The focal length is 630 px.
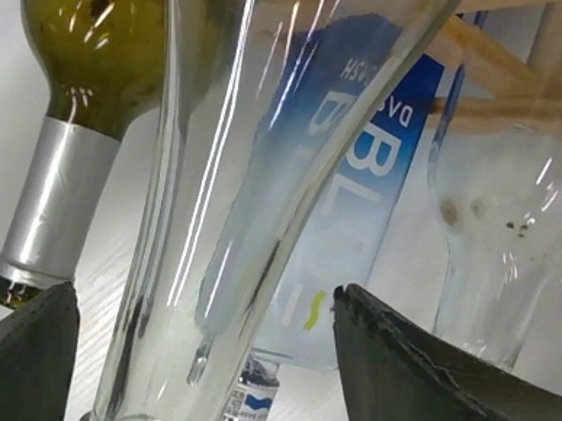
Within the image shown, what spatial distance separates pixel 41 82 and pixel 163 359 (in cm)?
30.2

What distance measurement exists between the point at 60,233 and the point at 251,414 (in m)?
0.12

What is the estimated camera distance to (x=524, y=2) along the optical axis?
167mm

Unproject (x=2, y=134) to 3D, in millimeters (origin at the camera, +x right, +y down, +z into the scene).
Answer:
(-179, -49, 386)

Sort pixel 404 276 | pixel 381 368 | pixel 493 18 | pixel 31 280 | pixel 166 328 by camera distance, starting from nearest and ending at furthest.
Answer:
pixel 381 368, pixel 166 328, pixel 31 280, pixel 493 18, pixel 404 276

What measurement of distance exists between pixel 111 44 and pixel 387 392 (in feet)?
0.49

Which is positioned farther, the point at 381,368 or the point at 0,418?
the point at 381,368

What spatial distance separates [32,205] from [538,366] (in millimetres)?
268

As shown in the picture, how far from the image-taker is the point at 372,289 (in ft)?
1.16

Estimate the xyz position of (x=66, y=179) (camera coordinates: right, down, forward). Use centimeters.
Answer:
(-7.5, -1.1, 21.1)

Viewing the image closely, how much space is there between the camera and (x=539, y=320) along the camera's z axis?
34.4cm

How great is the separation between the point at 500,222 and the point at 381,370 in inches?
4.58

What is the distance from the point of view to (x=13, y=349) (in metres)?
0.10

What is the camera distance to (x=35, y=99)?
1.266 feet

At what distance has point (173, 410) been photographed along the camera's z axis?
0.14 m

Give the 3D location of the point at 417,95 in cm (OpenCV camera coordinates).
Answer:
(5.8, -5.0, 28.1)

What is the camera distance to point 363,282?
0.919 ft

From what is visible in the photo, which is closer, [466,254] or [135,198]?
[466,254]

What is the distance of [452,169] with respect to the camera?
22.2 cm

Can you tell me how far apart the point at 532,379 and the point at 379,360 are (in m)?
0.26

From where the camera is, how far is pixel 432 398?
0.09 meters

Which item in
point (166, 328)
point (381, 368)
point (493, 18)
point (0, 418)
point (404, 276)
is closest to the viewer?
point (0, 418)
